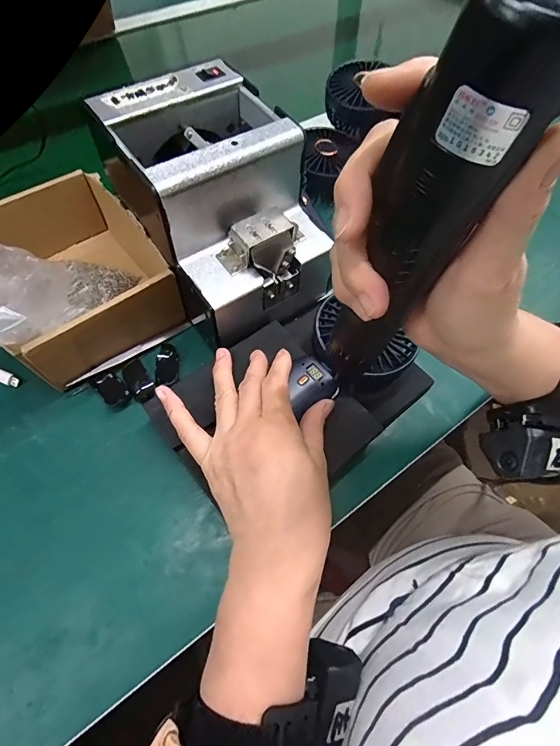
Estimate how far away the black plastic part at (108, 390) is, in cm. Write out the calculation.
Opposite edges: (100, 375), (126, 406)
Actual size ≈ 3.5 cm
Apparent size = √((126 − 100)² + (406 − 375)²) = 40 px
Focal length ≈ 390 px
Distance = focal length × actual size / apparent size = 390 × 3.5 / 40 = 34.1 cm
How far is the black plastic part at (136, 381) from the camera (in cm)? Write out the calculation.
Opposite edges: (127, 363), (149, 399)
Actual size ≈ 3.8 cm
Apparent size = √((149 − 127)² + (399 − 363)²) = 42 px
Distance = focal length × actual size / apparent size = 390 × 3.8 / 42 = 35.3 cm
